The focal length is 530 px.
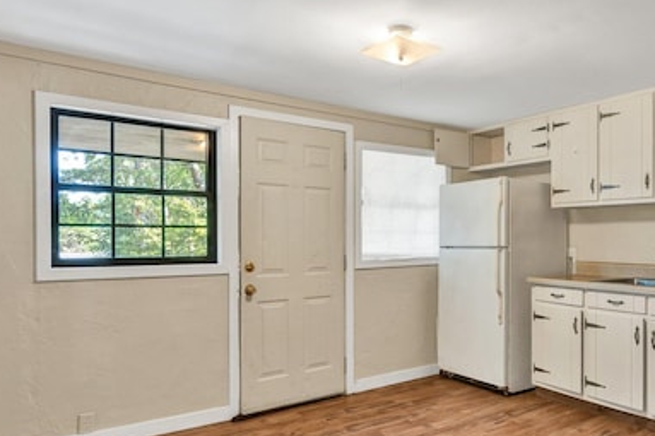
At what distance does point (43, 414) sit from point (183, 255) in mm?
1186

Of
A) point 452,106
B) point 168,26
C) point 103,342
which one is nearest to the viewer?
point 168,26

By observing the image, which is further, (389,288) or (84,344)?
(389,288)

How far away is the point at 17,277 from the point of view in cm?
320

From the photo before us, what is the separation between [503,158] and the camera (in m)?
4.75

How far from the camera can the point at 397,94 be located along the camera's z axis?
384cm

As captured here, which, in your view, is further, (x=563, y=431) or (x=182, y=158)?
(x=182, y=158)

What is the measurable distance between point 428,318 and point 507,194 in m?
1.37

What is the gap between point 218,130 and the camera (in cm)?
383

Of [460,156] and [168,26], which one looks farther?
[460,156]

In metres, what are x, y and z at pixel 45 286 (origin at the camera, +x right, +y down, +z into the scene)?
(-1.56, 0.40, 3.26)

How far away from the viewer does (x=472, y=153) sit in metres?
4.94

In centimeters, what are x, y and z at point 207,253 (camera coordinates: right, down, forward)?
(-79, 26, 377)

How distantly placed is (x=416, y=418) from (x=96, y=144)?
2.68 m

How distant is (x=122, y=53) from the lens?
330 centimetres

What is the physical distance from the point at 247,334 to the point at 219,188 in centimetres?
102

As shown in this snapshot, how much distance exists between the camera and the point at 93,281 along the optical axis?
338cm

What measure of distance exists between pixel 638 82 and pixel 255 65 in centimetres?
246

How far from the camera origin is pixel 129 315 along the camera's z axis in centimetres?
346

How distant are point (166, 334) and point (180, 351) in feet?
0.48

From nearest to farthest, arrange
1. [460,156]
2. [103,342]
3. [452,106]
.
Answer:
[103,342] < [452,106] < [460,156]

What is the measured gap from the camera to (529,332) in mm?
4018

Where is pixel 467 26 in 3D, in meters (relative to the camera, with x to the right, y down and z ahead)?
(0.69, -0.93, 2.60)
